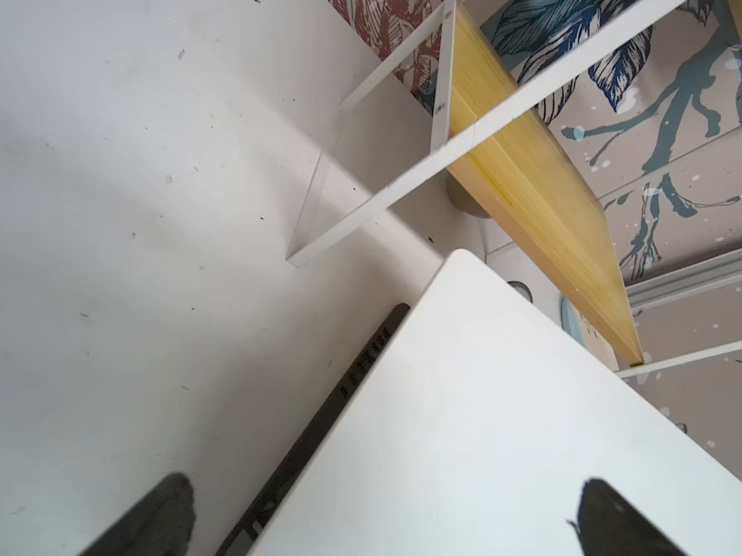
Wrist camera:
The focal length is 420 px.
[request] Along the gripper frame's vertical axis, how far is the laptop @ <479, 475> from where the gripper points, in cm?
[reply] down by 8.5 centimeters
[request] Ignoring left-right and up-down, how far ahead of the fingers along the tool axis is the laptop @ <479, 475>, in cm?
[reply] 6.9 centimeters
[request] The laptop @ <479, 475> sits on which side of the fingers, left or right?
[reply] right
